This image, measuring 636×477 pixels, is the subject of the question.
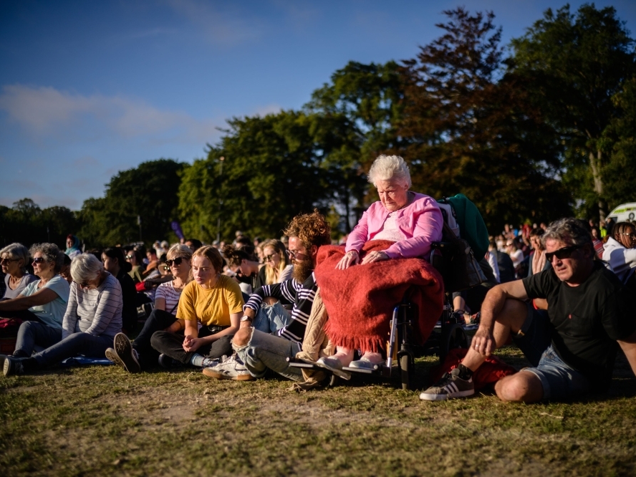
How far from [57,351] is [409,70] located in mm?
27685

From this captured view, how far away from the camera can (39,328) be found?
684 cm

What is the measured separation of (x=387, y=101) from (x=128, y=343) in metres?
34.7

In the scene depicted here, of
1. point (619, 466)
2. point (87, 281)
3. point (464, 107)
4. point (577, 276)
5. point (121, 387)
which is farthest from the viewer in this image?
point (464, 107)

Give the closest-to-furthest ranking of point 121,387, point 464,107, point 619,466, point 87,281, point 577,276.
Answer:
1. point 619,466
2. point 577,276
3. point 121,387
4. point 87,281
5. point 464,107

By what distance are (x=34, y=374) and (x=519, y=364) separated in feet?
16.3

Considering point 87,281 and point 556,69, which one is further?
point 556,69

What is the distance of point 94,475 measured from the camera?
3137 mm

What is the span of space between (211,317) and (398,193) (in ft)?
8.08

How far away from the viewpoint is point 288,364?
17.1 feet

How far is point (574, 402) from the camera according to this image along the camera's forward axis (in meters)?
4.33

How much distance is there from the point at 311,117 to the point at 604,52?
18707 millimetres

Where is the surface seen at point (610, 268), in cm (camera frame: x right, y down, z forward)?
(351, 37, 711)

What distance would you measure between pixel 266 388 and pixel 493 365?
1.92 m

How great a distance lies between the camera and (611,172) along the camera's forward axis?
30955mm

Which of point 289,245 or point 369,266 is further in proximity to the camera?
point 289,245

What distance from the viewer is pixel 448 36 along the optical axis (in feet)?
99.7

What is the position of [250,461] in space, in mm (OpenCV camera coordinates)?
(-368, 1213, 3265)

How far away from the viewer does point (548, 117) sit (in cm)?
3603

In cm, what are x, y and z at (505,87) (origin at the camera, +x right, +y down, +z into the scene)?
(915, -736, 2903)

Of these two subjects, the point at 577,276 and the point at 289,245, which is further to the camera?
the point at 289,245

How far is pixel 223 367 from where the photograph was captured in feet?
18.5

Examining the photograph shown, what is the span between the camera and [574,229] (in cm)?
426
